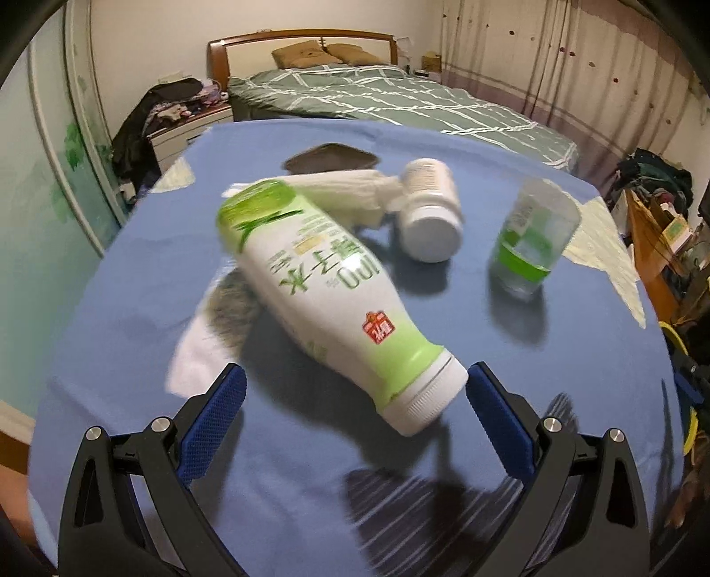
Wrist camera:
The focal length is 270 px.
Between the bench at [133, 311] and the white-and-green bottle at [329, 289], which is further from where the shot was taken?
The bench
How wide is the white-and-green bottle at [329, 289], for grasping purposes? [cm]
4.8 centimetres
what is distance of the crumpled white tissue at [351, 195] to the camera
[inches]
5.9 inches
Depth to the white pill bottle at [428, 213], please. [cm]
15.6 centimetres
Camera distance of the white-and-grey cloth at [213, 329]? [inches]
5.7 inches
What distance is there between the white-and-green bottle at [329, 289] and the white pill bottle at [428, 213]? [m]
0.088 metres
